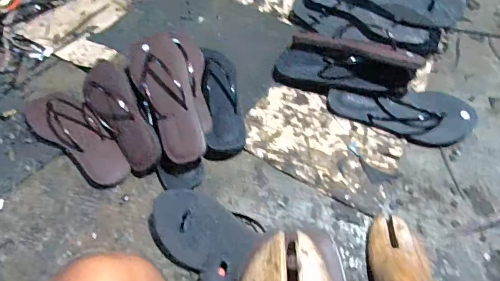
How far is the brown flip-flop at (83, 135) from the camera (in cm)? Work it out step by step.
Endpoints: (33, 99), (124, 180)
Actual size ≈ 22.0 cm
Size in pixels = sqrt((124 - 33)^2 + (180 - 99)^2) = 122 px
Focal length ≈ 400 px
Distance = focal length * actual size / size in pixels = 400 * 22.0 / 122 = 72.1 cm
